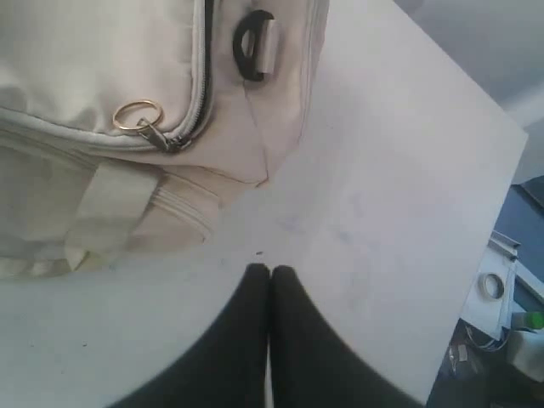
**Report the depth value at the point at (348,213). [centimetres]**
The depth is 50.1 cm.

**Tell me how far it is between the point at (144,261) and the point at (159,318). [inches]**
My estimate is 2.2 in.

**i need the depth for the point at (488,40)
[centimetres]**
The camera is 64.4 cm from the point at (488,40).

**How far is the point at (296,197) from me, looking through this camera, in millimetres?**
Approximately 480 mm.

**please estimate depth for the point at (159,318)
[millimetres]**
It's roughly 394 mm from the lens.

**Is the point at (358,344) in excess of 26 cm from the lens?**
Yes.

